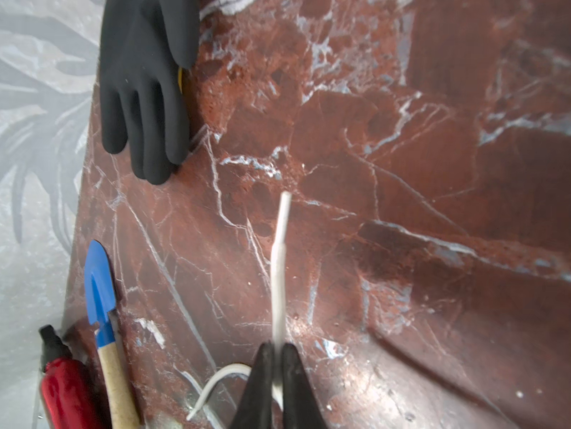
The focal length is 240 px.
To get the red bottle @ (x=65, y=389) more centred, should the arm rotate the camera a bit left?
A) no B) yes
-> B
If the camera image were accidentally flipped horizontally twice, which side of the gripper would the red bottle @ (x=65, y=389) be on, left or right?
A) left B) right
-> A
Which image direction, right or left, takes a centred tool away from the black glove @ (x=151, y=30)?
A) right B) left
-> A
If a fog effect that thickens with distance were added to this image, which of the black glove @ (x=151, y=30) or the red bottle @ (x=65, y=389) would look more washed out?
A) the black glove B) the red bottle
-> B
